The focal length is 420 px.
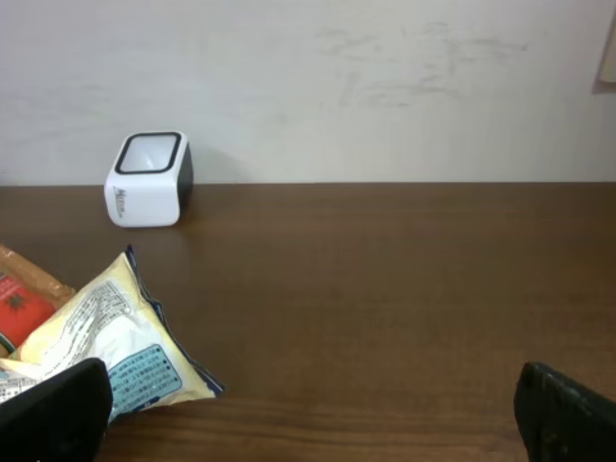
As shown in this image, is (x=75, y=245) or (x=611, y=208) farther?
(x=611, y=208)

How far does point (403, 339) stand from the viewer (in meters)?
0.348

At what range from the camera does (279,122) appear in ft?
1.950

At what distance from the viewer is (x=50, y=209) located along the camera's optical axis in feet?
1.929

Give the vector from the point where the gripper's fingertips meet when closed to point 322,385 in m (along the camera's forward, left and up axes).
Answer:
(0.214, -0.011, -0.080)

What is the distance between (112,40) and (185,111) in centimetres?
12.8

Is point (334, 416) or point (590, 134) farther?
point (590, 134)

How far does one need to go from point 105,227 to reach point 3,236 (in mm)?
124

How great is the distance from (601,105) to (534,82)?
101 millimetres

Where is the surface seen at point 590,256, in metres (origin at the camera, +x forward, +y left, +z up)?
(0.443, -0.305, -0.027)

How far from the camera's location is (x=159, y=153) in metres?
0.544

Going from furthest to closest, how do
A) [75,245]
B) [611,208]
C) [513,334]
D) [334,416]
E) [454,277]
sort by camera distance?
[611,208]
[75,245]
[454,277]
[513,334]
[334,416]

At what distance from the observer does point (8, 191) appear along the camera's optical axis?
0.648 m

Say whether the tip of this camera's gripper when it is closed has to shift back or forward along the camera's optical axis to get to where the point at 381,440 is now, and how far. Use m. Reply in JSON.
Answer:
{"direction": "forward", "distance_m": 0.175}

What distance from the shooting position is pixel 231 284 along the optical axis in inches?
16.63

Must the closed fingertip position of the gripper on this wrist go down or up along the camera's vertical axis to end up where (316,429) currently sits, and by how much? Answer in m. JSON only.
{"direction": "down", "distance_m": 0.099}

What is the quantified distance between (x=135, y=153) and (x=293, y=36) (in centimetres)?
25.7

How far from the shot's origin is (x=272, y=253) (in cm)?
46.8

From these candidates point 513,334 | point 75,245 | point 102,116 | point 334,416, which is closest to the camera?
point 334,416

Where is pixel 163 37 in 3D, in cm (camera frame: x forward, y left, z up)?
(54.9, 19.1, 25.6)

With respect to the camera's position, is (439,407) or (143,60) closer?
(439,407)

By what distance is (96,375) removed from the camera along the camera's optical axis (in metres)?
0.090

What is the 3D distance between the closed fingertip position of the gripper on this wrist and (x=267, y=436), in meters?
0.209

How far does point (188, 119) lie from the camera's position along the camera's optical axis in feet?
1.971

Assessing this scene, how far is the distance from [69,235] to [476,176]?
0.563m

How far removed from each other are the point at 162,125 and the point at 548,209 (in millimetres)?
546

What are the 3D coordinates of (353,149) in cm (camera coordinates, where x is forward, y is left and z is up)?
(60.7, -6.7, 11.9)
